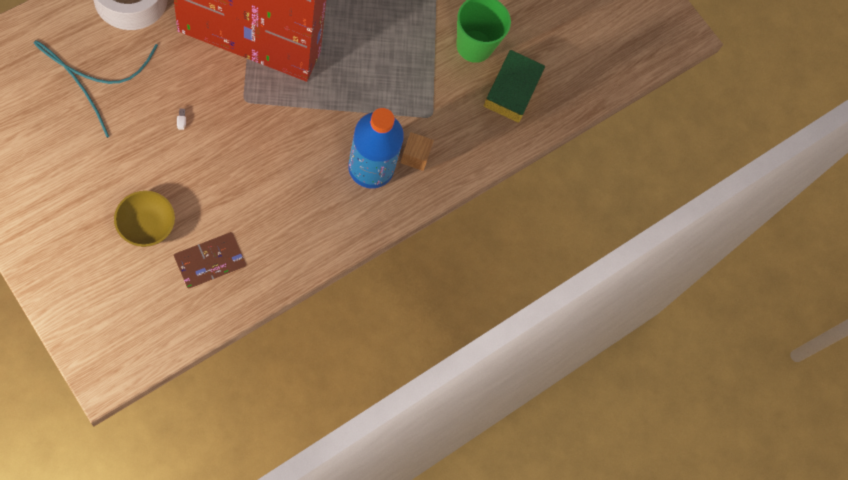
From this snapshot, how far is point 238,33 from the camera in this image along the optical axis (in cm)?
166.0

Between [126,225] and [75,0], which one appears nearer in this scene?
[126,225]

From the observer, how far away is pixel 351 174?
5.499ft

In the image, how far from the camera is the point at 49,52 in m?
1.681

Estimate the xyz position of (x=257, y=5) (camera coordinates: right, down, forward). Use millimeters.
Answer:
(-221, -312, 1570)

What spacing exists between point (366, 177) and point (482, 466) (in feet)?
3.113

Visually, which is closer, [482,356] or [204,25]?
[482,356]

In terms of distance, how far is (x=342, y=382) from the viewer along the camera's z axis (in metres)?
2.415

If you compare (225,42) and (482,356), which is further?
(225,42)

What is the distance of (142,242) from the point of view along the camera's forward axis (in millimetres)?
1600

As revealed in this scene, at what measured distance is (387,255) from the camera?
2519 millimetres

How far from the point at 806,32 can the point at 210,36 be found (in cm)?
169.8

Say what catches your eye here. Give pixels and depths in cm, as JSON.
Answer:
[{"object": "sponge", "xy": [514, 86], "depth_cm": 173.2}, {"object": "card", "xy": [209, 260], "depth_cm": 161.4}]

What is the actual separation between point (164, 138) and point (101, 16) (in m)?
0.211

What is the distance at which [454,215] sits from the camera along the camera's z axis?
257.0 centimetres

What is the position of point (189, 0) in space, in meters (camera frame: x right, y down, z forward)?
(-0.322, -0.329, 1.623)

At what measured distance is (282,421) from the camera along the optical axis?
2.372 meters

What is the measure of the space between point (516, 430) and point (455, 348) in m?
0.210
